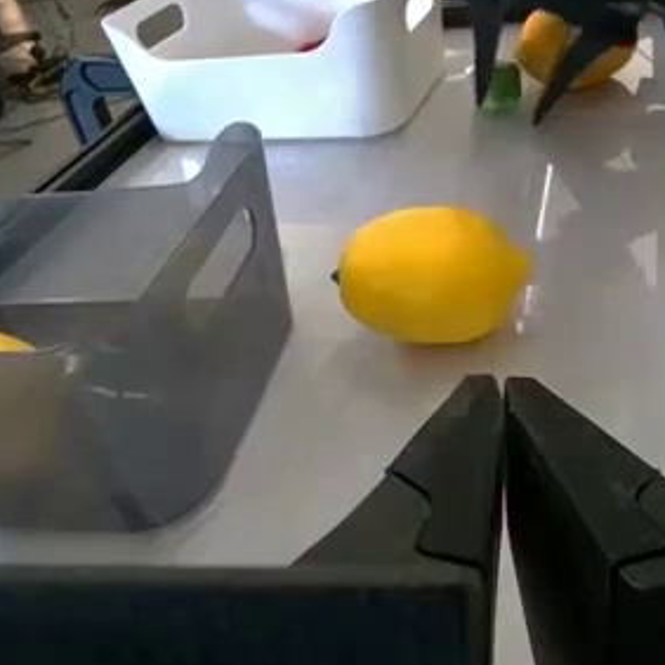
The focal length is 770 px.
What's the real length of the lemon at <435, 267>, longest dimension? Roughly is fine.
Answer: Approximately 7 cm.
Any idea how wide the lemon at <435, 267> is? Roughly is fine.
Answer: Approximately 5 cm.
